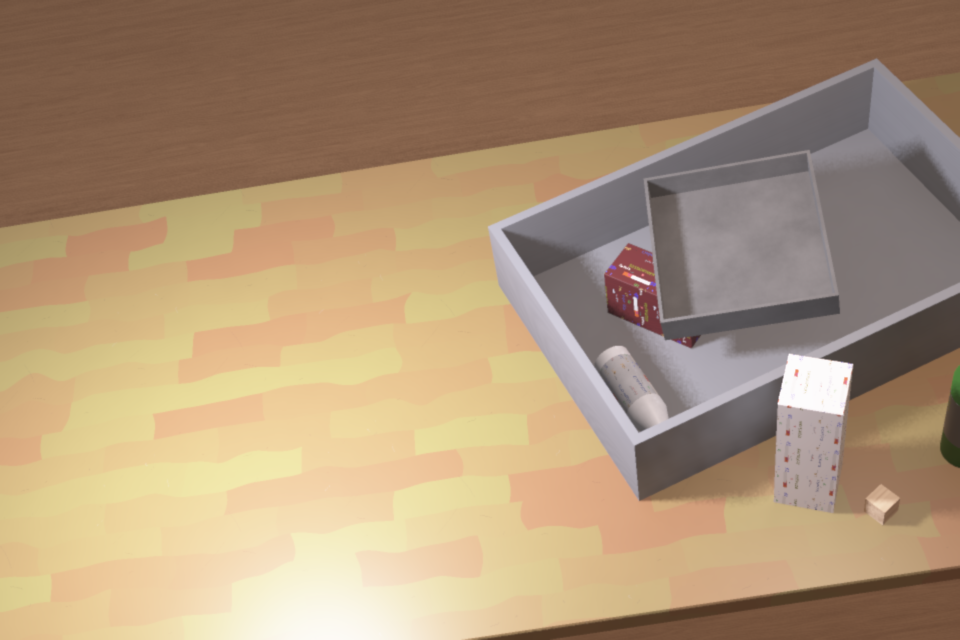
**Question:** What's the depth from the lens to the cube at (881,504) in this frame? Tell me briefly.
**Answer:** It's roughly 1.71 metres from the lens.

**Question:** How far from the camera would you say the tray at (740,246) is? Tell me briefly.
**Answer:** 1.89 metres.

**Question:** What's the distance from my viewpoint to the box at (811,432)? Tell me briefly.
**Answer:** 1.63 metres, roughly.

